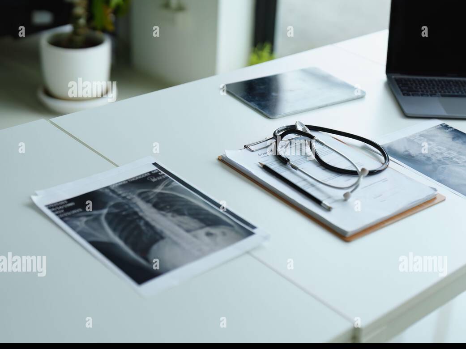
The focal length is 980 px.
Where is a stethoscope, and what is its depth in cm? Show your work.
Position in the image: (337, 169)
Opposite edges: (273, 133), (380, 172)
Size in the image = sqrt((380 - 273)**2 + (172 - 133)**2) = 114 px
True size ~ 18.2 cm
Depth = focal length * true size / size in the image = 980 * 18.2 / 114 = 156.5 cm
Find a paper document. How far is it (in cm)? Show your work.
Position in the image: (343, 213)
Opposite edges: (226, 157), (432, 197)
Size in the image = sqrt((432 - 226)**2 + (197 - 157)**2) = 210 px
True size ~ 31.7 cm
Depth = focal length * true size / size in the image = 980 * 31.7 / 210 = 147.9 cm
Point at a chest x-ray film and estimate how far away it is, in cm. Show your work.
Position in the image: (149, 223)
Opposite edges: (32, 197), (254, 246)
Size in the image = sqrt((254 - 32)**2 + (246 - 197)**2) = 227 px
True size ~ 32.0 cm
Depth = focal length * true size / size in the image = 980 * 32.0 / 227 = 138.1 cm
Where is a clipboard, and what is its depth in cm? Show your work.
Position in the image: (324, 225)
Opposite edges: (219, 160), (439, 202)
Size in the image = sqrt((439 - 219)**2 + (202 - 160)**2) = 224 px
True size ~ 33.3 cm
Depth = focal length * true size / size in the image = 980 * 33.3 / 224 = 145.7 cm
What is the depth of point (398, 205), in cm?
145.9
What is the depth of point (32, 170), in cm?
149.9
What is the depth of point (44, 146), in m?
1.56
